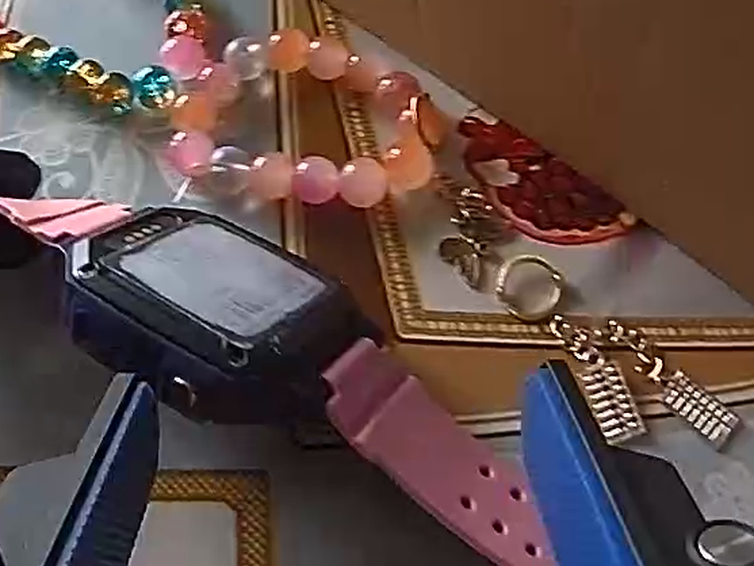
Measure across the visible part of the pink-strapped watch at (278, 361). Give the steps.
Real size: about 2.9 cm
Edge pixels: (248, 421), (322, 275)
Apparent size = sqrt((322 - 248)^2 + (421 - 275)^2) = 164 px
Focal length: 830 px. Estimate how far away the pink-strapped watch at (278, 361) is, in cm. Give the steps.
Distance from the camera = focal length * real size / apparent size = 830 * 2.9 / 164 = 14.7 cm
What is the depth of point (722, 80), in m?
0.127
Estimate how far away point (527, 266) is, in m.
0.170
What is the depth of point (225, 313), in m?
0.137
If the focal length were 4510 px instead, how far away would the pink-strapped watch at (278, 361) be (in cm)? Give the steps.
Distance from the camera = focal length * real size / apparent size = 4510 * 2.9 / 164 = 79.8 cm
